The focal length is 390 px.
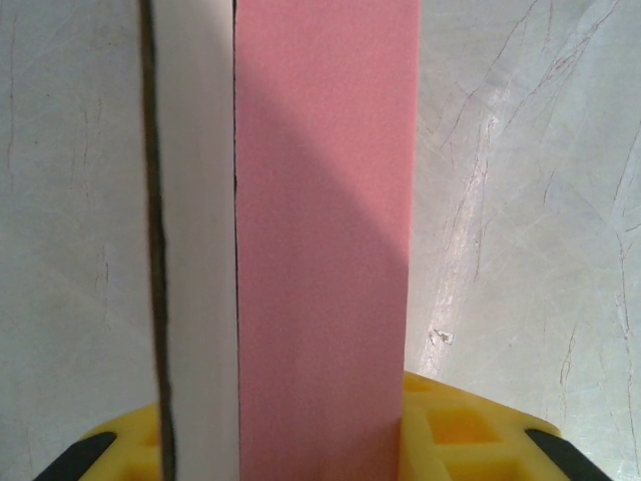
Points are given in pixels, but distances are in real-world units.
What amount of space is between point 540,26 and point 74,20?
21.4 cm

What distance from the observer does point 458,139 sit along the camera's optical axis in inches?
7.50

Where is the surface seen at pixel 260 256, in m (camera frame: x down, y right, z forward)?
(0.002, -0.008, 0.061)

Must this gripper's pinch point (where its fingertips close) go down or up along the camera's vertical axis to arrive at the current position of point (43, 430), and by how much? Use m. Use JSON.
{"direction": "down", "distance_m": 0.055}

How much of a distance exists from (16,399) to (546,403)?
0.268 m

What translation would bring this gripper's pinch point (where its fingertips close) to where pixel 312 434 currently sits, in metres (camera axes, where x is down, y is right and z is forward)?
(-0.003, -0.001, -0.027)

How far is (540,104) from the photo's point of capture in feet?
0.632

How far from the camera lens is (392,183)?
61 mm

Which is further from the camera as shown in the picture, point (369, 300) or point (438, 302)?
point (438, 302)

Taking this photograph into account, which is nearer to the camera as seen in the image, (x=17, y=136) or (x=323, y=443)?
(x=323, y=443)

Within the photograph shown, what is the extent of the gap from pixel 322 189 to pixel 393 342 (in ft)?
0.090

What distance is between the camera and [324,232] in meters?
0.061

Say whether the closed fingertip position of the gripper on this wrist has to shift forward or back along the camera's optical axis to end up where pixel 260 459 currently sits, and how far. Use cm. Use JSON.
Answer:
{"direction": "back", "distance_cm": 2.7}

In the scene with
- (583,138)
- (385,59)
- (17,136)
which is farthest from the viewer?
(583,138)

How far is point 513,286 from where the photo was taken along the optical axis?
0.202 metres

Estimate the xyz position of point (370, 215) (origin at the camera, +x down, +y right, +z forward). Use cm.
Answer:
(-0.4, 0.9, 6.1)

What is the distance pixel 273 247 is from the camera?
0.200 ft

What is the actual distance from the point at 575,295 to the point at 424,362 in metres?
0.088

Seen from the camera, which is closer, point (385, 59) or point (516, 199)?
point (385, 59)

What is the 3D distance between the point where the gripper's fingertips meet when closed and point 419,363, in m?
0.124

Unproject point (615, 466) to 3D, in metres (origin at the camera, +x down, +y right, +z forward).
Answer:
(0.126, 0.169, 0.220)

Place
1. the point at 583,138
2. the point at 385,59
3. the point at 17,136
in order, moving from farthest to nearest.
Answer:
the point at 583,138 → the point at 17,136 → the point at 385,59

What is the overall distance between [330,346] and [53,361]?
0.583 feet

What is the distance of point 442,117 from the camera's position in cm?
18.8

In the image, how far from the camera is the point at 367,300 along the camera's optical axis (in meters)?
0.063

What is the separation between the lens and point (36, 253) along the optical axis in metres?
0.177

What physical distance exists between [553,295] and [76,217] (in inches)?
9.38
